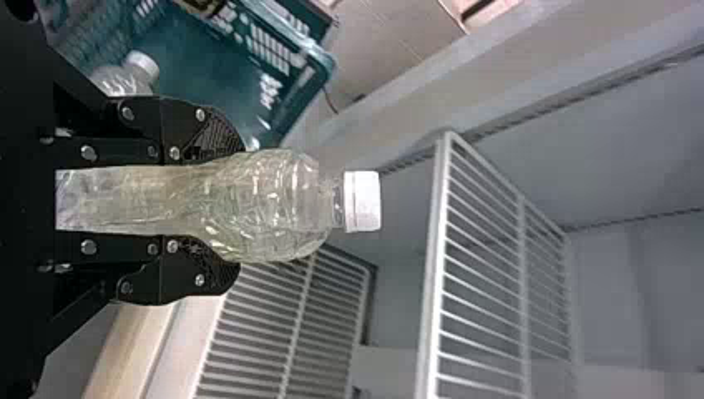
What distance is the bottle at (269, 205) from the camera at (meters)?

approx. 0.140 m

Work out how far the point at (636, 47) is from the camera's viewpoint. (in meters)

approx. 0.277 m

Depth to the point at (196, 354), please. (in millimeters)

approx. 566 mm

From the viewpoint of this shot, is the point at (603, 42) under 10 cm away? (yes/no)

no

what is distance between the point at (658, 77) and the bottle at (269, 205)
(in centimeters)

approx. 34.0 cm

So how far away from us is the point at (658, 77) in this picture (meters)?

approx. 0.297 m

